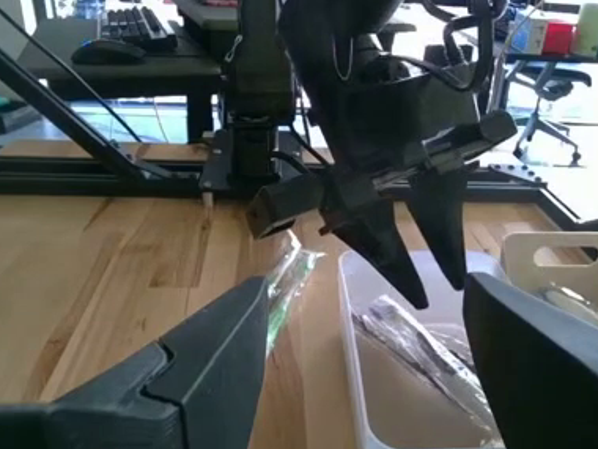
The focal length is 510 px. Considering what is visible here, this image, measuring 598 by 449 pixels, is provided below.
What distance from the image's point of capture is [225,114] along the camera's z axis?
584 mm

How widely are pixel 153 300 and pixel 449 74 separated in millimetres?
312

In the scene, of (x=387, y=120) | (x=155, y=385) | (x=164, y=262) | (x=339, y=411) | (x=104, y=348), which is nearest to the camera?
(x=155, y=385)

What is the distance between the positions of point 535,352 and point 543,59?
2.343 m

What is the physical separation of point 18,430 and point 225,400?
42 millimetres

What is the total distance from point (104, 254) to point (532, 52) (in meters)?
2.086

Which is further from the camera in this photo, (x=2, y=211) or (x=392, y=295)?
(x=2, y=211)

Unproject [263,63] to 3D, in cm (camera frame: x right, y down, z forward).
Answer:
(-3.8, -17.6, 55.2)

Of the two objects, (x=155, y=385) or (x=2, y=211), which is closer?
(x=155, y=385)

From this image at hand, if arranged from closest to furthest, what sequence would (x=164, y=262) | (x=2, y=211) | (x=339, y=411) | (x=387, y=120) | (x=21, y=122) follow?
(x=387, y=120) → (x=339, y=411) → (x=164, y=262) → (x=2, y=211) → (x=21, y=122)

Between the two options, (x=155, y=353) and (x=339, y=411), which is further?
(x=339, y=411)

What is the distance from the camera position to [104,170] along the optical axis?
2.077 feet

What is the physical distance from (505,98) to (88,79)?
295.5 cm

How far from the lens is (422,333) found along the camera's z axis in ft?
1.195

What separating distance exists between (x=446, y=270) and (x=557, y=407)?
0.845 ft

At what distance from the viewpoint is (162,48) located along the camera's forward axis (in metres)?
1.017

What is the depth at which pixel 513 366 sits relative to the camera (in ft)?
0.272

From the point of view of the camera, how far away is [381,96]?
0.271 meters

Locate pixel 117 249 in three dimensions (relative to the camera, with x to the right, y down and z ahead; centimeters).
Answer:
(-18.0, 2.4, 51.6)

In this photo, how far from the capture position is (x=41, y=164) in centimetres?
64.0

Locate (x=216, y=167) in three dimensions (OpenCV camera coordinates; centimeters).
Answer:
(-10.3, -7.2, 64.8)

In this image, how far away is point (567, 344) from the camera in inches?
2.79

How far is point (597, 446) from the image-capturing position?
6.3 cm
